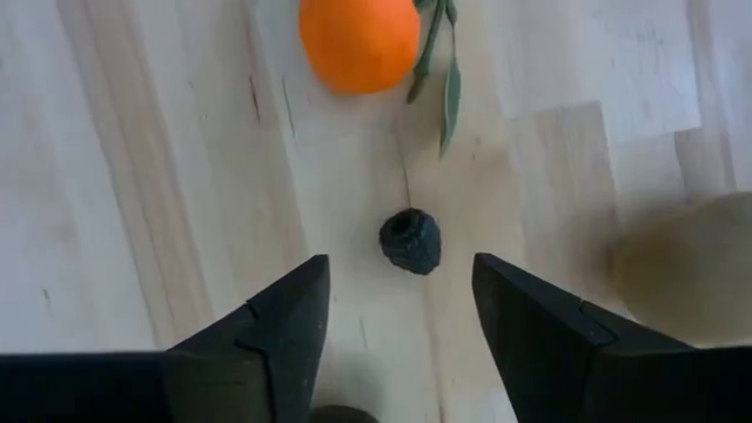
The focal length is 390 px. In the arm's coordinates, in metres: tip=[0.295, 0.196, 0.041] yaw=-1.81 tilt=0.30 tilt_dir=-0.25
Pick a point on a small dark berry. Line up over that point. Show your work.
Small dark berry: at (410, 240)
Spot straight below the gripper: (402, 254)
Error right in the picture: about 0.003 m
Error up in the picture: about 0.006 m
Picture right, in the arm's axes = (cos(yaw), sin(yaw)) = (cos(-1.81), sin(-1.81)) = (-0.237, -0.972)
Picture up, in the arm's axes = (-sin(yaw), cos(yaw)) = (0.972, -0.237)
Move = error right * picture right + error up * picture up = 0.003 * (-0.237, -0.972) + 0.006 * (0.972, -0.237) = (0.005, -0.004) m
New position = tip + move = (0.295, 0.196) + (0.005, -0.004) = (0.300, 0.192) m
Length of the move = sqrt(0.005^2 + (-0.004)^2) = 0.006 m
Lined up to begin with (within 0.02 m)? 0.006 < 0.02, so yes
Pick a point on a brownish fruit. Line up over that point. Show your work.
Brownish fruit: at (693, 270)
Spot straight below the gripper: (402, 254)
Error right in the picture: about 0.099 m
Error up in the picture: about -0.003 m
Picture right, in the arm's axes = (cos(yaw), sin(yaw)) = (cos(-1.81), sin(-1.81)) = (-0.237, -0.972)
Picture up, in the arm's axes = (-sin(yaw), cos(yaw)) = (0.972, -0.237)
Move = error right * picture right + error up * picture up = 0.099 * (-0.237, -0.972) + (-0.003) * (0.972, -0.237) = (-0.026, -0.096) m
New position = tip + move = (0.295, 0.196) + (-0.026, -0.096) = (0.269, 0.100) m
Length of the move = sqrt((-0.026)^2 + (-0.096)^2) = 0.099 m
Lined up to begin with (within 0.02 m)? 0.099 >= 0.02, so no
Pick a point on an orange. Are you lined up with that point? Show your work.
Orange: at (358, 41)
Spot straight below the gripper: (402, 254)
Error right in the picture: about -0.015 m
Error up in the picture: about 0.070 m
Picture right, in the arm's axes = (cos(yaw), sin(yaw)) = (cos(-1.81), sin(-1.81)) = (-0.237, -0.972)
Picture up, in the arm's axes = (-sin(yaw), cos(yaw)) = (0.972, -0.237)
Move = error right * picture right + error up * picture up = -0.015 * (-0.237, -0.972) + 0.070 * (0.972, -0.237) = (0.072, -0.002) m
New position = tip + move = (0.295, 0.196) + (0.072, -0.002) = (0.367, 0.194) m
Length of the move = sqrt(0.072^2 + (-0.002)^2) = 0.072 m
Lined up (within 0.02 m)? 0.072 >= 0.02, so no
